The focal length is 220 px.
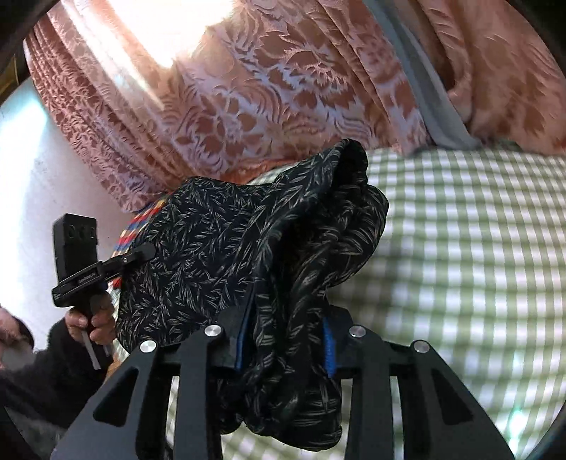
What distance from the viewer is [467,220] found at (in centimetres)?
18.4

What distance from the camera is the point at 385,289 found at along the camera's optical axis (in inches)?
7.82

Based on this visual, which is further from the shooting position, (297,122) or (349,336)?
(297,122)

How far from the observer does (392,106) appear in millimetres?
223

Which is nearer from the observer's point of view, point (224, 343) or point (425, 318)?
point (224, 343)

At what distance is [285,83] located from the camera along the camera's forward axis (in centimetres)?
31.5

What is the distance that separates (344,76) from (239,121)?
24.3 centimetres

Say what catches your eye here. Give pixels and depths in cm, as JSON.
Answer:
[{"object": "bed sheet", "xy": [460, 248], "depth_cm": 17.5}]

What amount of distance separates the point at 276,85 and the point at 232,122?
14.5 cm

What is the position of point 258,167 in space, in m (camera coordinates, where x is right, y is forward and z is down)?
(-0.062, 0.534, -0.177)

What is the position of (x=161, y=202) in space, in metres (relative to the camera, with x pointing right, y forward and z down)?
(-0.445, 0.705, -0.128)

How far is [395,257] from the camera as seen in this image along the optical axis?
0.704 ft

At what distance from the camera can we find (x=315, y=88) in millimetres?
307

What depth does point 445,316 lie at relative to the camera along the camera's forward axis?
0.15 meters

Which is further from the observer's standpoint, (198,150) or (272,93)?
(198,150)

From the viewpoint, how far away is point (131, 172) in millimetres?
742

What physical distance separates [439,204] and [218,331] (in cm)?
27.2

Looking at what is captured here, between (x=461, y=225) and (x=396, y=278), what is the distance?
4.15 inches
